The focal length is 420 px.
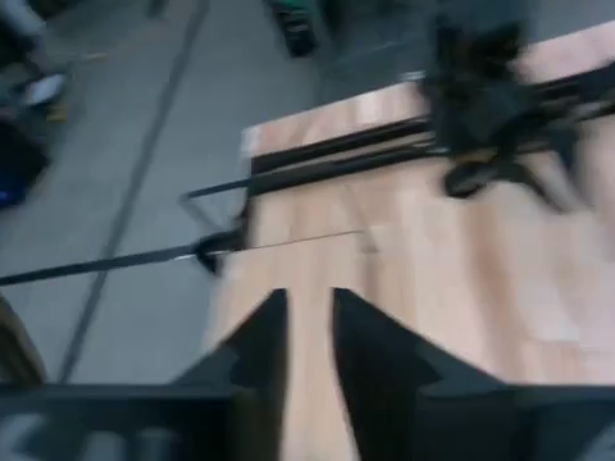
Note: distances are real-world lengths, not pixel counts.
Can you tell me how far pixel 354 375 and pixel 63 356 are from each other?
2.151 meters

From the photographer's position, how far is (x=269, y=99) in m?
2.386

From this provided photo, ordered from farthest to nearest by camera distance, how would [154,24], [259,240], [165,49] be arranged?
1. [154,24]
2. [165,49]
3. [259,240]

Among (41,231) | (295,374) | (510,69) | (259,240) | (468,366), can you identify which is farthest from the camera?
(41,231)

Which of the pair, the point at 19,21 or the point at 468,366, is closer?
the point at 468,366

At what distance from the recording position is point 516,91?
40.6cm

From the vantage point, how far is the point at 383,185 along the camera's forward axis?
2.124ft

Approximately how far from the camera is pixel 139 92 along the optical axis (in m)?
3.129

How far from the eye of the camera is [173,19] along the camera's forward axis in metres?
3.703

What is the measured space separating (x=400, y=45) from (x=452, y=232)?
6.256ft

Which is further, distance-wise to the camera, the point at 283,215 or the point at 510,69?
the point at 283,215

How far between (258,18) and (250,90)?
890 mm

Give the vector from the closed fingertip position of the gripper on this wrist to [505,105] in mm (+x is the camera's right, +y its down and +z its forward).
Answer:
(182, -137, 292)

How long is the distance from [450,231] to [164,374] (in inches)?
54.23

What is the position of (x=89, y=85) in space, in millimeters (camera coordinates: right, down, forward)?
(-1991, -1327, 3628)

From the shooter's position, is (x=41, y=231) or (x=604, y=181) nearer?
(x=604, y=181)

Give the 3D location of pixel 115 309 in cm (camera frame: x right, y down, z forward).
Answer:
(-89.9, 37.0, 187.3)

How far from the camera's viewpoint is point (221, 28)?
3.204 meters

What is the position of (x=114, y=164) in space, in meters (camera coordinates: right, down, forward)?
(-1.270, -0.435, 2.638)

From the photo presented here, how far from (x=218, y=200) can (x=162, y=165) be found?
63.4cm

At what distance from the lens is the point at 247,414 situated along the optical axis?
0.039 metres

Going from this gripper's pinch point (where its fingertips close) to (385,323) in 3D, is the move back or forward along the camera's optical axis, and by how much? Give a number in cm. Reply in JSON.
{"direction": "back", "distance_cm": 2.7}

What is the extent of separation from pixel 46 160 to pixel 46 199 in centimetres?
49.2

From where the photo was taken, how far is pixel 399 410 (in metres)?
0.063

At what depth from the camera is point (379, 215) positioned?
619mm

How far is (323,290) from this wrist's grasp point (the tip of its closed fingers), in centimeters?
42.1

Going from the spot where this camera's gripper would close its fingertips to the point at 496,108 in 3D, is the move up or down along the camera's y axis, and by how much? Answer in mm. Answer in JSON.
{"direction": "up", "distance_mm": 136}
